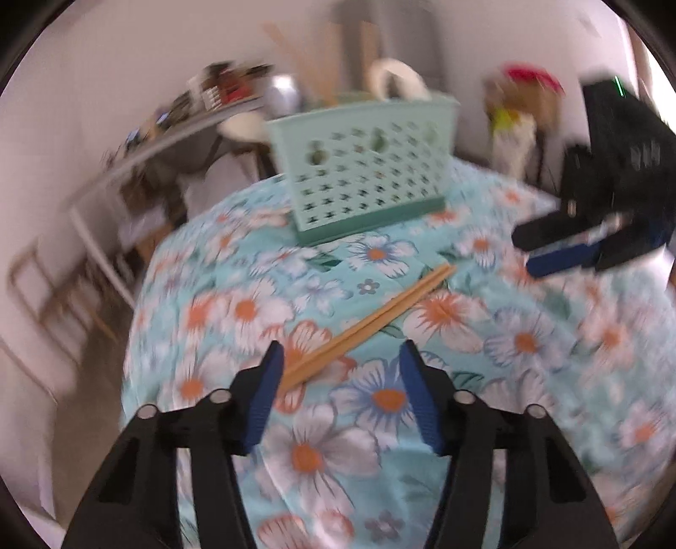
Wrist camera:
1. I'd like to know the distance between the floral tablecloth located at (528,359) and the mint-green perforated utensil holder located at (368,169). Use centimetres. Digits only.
21.7
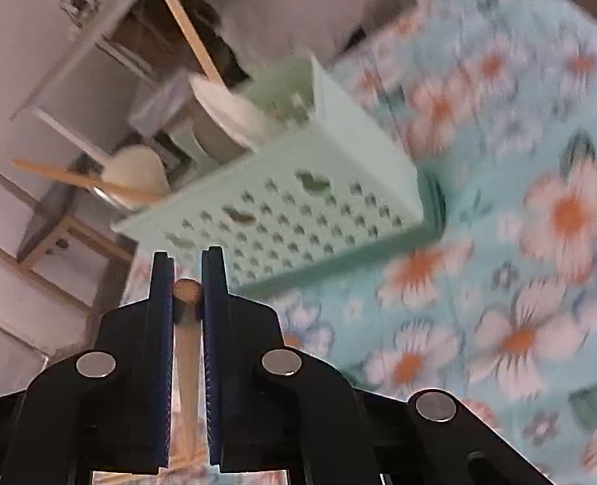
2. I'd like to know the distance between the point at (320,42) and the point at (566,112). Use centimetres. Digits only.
144.9
